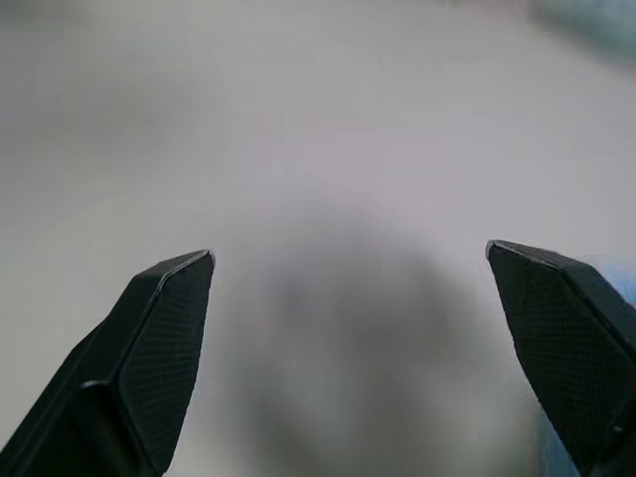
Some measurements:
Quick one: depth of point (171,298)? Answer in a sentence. It's roughly 7.3 centimetres from the lens.
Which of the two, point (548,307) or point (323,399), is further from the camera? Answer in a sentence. It's point (323,399).
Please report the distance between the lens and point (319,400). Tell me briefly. Somewhere near 12.5 centimetres.
